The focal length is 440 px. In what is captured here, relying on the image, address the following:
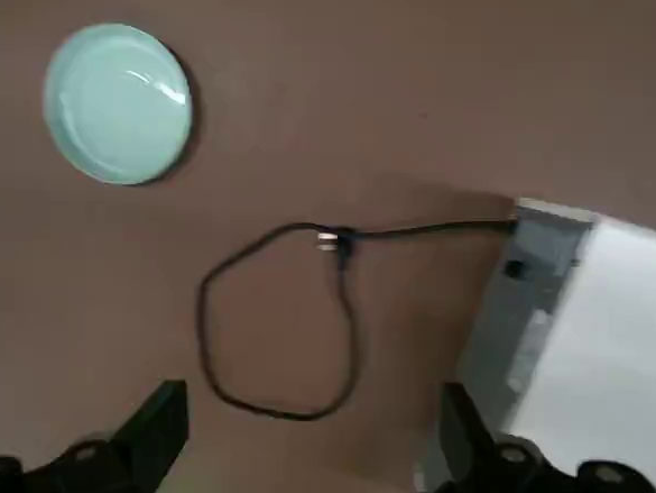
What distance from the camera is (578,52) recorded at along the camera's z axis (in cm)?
42.8

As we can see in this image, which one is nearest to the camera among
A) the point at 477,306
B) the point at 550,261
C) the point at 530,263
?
the point at 550,261

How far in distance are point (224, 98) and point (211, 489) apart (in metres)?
0.492

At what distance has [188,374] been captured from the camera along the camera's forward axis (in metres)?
0.545

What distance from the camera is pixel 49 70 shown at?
19.14 inches

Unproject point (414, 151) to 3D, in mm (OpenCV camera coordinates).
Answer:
(93, -102, 463)

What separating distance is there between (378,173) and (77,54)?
0.357 metres

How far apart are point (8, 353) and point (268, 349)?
34.8 centimetres

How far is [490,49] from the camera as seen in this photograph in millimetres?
436

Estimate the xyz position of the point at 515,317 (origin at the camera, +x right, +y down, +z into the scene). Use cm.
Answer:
(17.1, 6.5, 39.1)

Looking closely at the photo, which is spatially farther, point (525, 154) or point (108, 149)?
point (108, 149)

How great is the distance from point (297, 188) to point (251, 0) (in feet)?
0.658

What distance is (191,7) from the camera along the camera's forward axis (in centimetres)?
46.5

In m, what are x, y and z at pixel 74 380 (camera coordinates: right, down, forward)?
(-0.328, 0.173, 0.568)

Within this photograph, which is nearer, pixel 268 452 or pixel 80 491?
pixel 80 491

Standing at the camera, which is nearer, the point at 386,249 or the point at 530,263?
the point at 530,263

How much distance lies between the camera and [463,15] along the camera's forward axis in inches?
17.07

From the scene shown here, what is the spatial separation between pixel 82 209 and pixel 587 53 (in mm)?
581

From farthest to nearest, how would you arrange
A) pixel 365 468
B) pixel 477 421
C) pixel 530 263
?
pixel 365 468 → pixel 530 263 → pixel 477 421

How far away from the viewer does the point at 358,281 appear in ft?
1.628

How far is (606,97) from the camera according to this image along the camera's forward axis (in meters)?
0.432

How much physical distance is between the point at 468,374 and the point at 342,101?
1.067 ft

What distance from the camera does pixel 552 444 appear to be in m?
0.337
